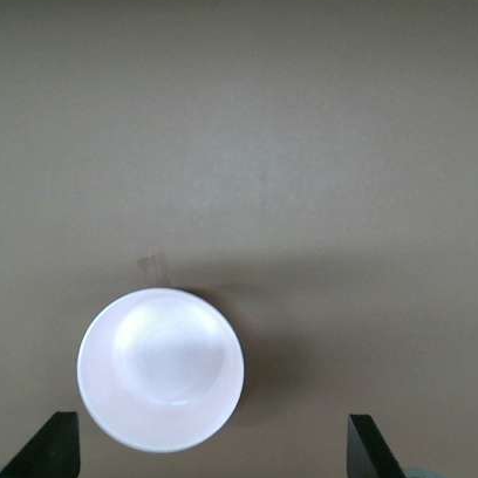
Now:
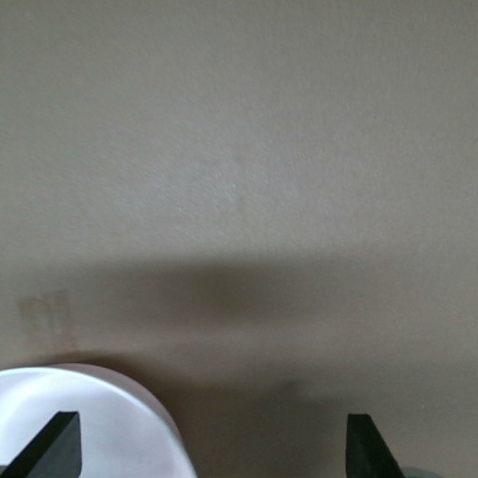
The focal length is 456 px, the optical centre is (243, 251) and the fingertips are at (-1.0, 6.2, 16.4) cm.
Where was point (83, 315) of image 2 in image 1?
[174, 267]
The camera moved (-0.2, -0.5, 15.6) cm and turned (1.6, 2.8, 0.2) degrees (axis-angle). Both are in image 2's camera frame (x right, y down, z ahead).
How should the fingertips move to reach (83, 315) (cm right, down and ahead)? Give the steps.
Same point in image 1: (174, 267)
Lens distortion: small
With the camera's turn undone = (174, 267) rotated by (-1.6, -2.8, -0.2) degrees = (151, 280)
Parallax in x = 151 - 83 = 68 px
Pixels from centre = 151 - 243 = -92 px
Depth = (focal length * move right - pixels from centre * move ahead) / parallax = (456 * (-0.2) - (-92) * 15.6) / 68 = (-91.2 - (-1435.2)) / 68 = 1344 / 68 = 19.8 cm
Right of the camera = (x - centre x) * depth / focal length = (83 - 243) * 19.8 / 456 = -6.9 cm
Down from the camera = (y - centre y) * depth / focal length = (315 - 251) * 19.8 / 456 = 2.8 cm
Offset = (right, down, depth) - fingertips = (-6.9, 2.8, 19.8) - (-1.0, 6.2, 16.4) = (-5.9, -3.4, 3.4) cm
Between the fingers? no
